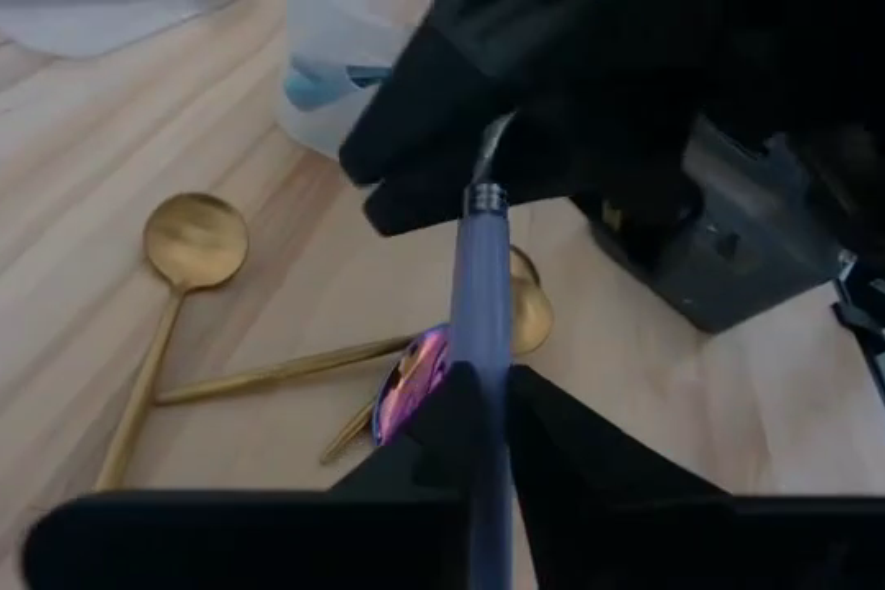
Quick one: fingertip distance to the lilac-handled spoon at 481,310? Roughly is fine. Tell me briefly.
Around 18 mm, I'd say.

